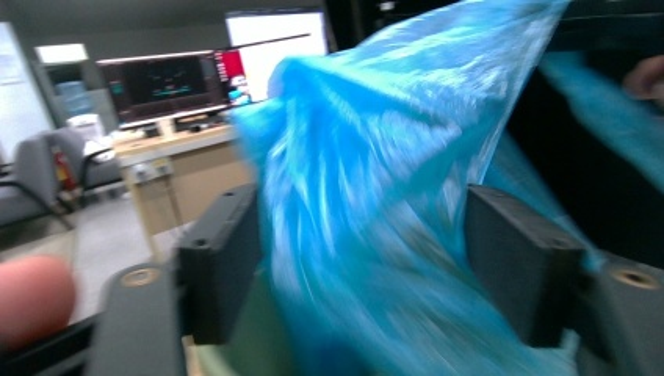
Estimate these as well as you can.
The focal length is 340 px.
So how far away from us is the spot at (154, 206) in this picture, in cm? around 155 cm
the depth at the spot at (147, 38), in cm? around 612 cm
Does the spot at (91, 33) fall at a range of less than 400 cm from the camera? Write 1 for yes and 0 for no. 0
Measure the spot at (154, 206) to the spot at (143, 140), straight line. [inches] around 14 in
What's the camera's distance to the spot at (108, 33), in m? around 5.75 m
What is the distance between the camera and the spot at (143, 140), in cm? around 167 cm
